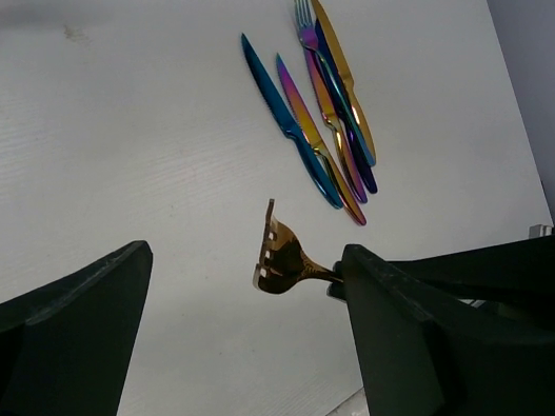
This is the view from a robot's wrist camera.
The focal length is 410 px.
The depth of the point at (376, 286) is 110 mm.
In camera coordinates, the point at (438, 377) has a depth of 73 mm.
The camera is separated from the point at (276, 272) by 158 mm.
